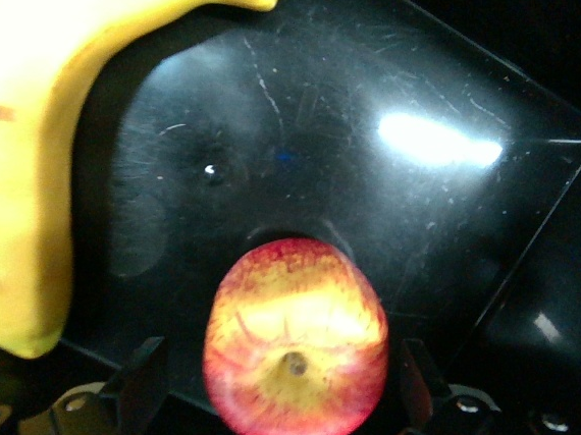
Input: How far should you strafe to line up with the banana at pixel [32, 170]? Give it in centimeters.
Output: 9.0 left
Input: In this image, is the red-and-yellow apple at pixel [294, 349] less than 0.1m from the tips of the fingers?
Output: Yes
